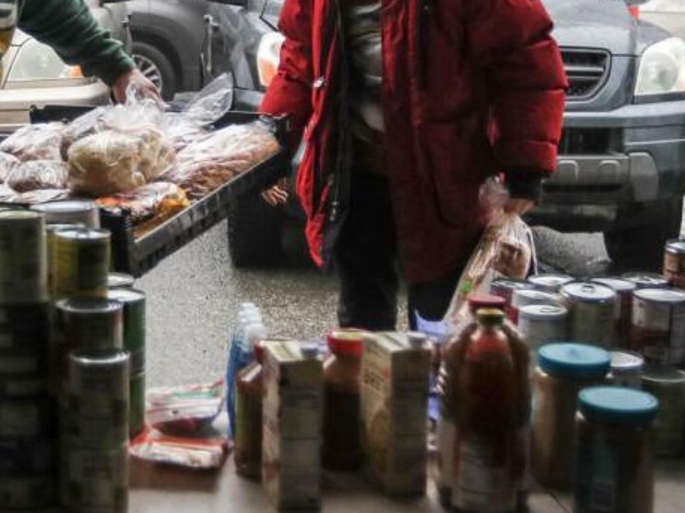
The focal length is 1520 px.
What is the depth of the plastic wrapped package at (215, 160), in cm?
433.2
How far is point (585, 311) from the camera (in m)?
3.13
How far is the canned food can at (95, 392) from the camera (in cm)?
260.7
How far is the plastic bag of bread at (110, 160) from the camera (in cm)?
409.4
